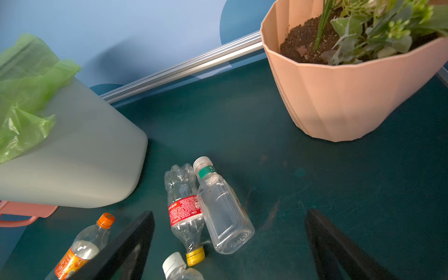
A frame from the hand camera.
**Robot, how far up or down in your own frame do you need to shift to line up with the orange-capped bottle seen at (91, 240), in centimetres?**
26.6 centimeters down

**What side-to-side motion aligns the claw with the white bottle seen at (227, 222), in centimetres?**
0.6 centimeters to the right

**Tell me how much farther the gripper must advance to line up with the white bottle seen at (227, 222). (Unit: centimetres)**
8.5 centimeters

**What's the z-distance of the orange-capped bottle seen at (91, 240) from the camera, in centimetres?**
33.9 centimeters

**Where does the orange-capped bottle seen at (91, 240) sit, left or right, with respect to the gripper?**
left

